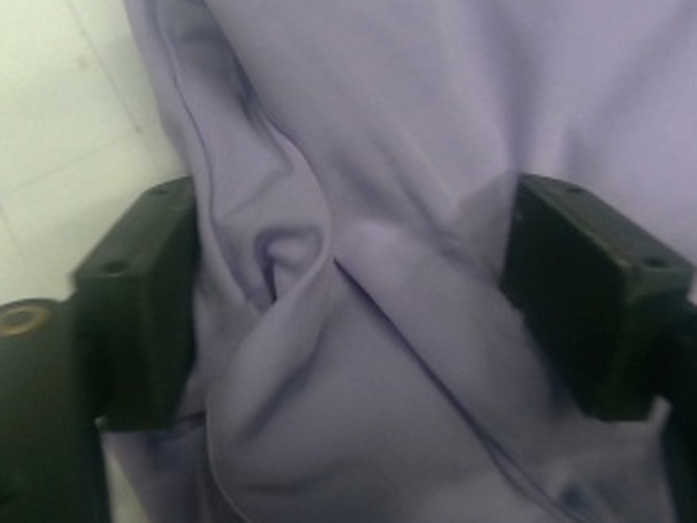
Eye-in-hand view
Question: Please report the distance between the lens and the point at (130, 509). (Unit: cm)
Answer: roughly 8.4 cm

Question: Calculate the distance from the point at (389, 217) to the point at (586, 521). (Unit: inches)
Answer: roughly 2.4 in

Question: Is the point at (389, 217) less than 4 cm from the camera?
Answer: no

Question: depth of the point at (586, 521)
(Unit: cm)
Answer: roughly 9.0 cm

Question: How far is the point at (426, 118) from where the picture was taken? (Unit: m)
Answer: roughly 0.097 m

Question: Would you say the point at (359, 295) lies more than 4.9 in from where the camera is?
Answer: no

